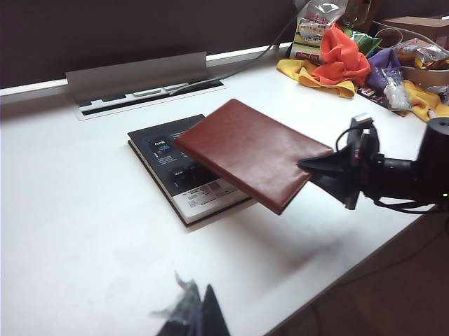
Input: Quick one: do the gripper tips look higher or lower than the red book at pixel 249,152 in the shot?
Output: Lower.
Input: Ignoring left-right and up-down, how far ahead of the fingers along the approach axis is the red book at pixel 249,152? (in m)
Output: 0.40 m.
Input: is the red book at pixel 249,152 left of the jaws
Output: No.
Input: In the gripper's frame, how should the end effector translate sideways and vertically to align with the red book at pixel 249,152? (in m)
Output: 0.04 m right, 0.15 m down.
